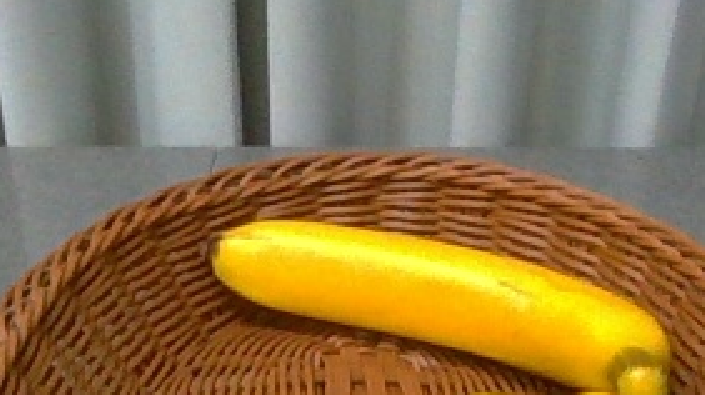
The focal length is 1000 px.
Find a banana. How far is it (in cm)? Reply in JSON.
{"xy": [521, 313], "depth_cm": 36.0}
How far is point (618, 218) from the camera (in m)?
0.385
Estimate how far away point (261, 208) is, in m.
0.420
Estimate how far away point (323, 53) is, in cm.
63.4
